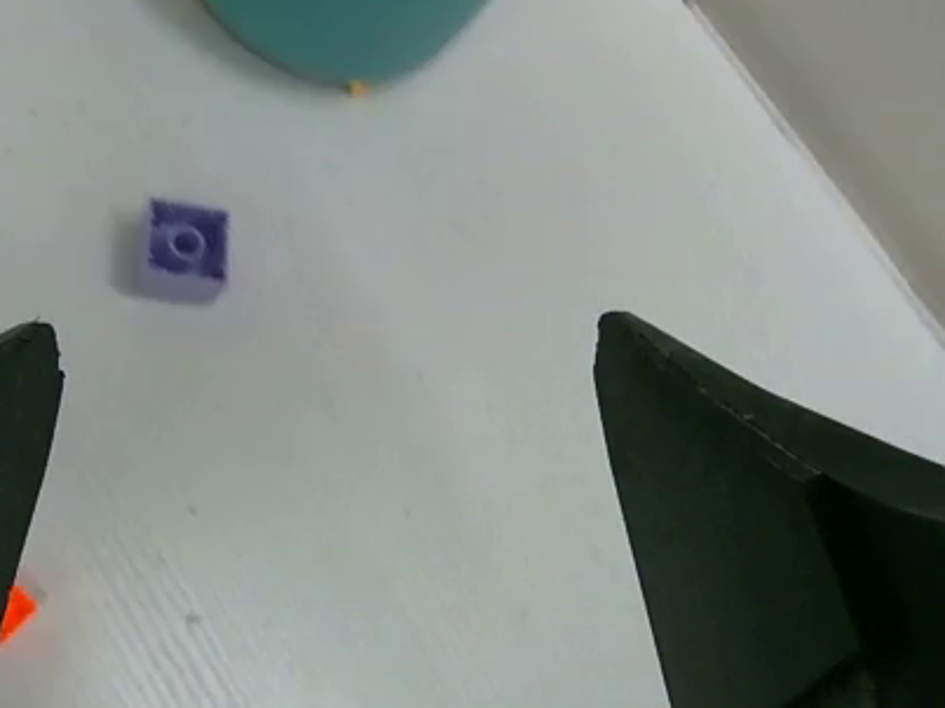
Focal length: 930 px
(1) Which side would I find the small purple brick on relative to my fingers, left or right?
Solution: Left.
